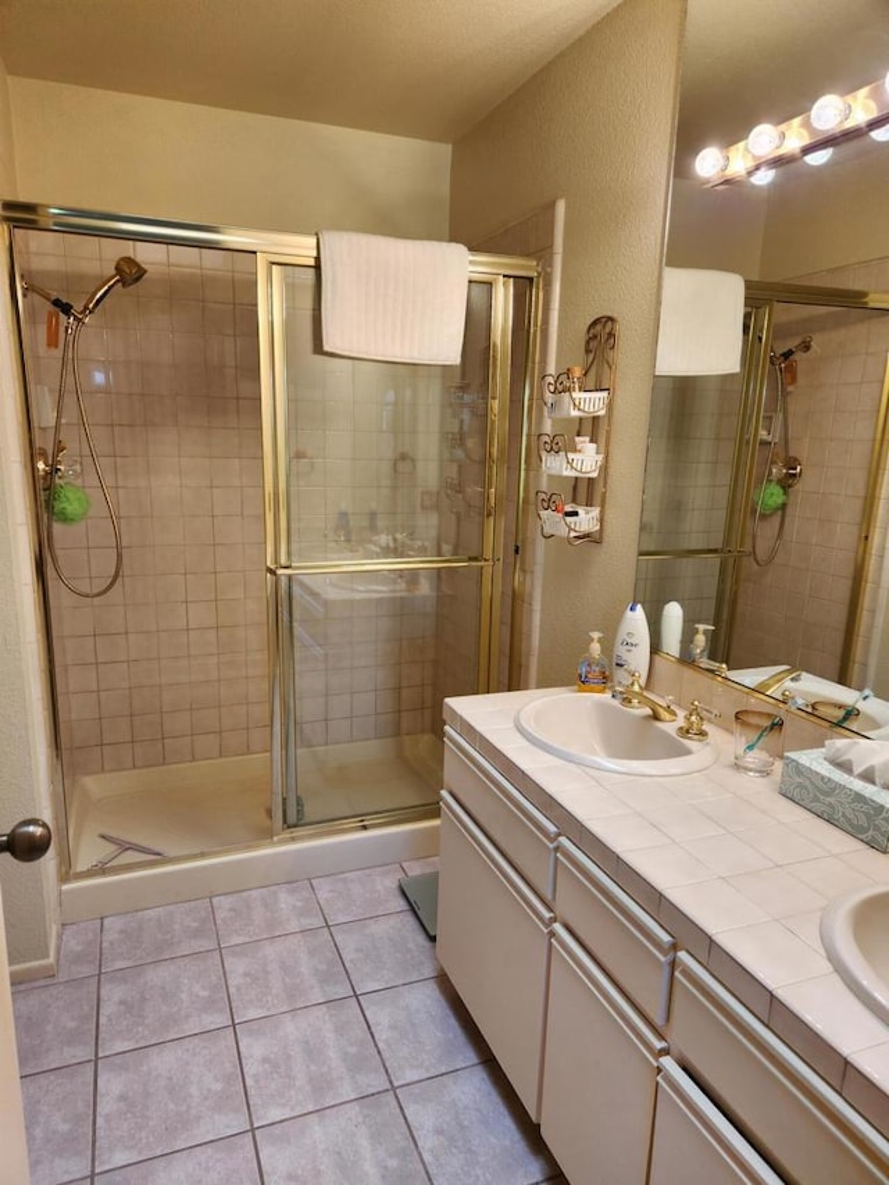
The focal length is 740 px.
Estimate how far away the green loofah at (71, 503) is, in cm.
271.7
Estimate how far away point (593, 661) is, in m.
1.947
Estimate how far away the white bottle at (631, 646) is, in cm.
192.7
